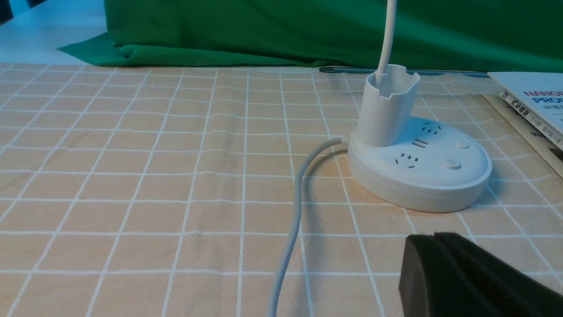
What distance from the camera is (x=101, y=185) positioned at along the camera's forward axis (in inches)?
14.34

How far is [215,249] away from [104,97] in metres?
0.302

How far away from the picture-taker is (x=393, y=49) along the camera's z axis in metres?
0.610

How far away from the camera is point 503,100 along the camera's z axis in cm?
54.4

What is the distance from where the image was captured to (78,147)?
1.348 feet

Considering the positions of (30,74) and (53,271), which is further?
(30,74)

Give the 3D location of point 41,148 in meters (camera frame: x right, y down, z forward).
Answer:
(-0.246, -0.015, 0.406)

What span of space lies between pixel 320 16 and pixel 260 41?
0.317 ft

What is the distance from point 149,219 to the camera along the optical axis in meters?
0.332

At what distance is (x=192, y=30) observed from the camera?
0.587 meters

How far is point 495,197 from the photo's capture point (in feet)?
1.246

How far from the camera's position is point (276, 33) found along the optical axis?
0.595m

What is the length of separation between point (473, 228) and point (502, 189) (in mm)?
76

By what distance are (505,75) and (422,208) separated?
252 mm

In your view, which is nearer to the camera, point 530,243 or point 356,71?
point 530,243

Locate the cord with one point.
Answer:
(295, 226)

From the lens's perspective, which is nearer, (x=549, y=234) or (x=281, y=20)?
(x=549, y=234)

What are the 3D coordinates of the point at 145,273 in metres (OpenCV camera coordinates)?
(-0.099, 0.079, 0.287)
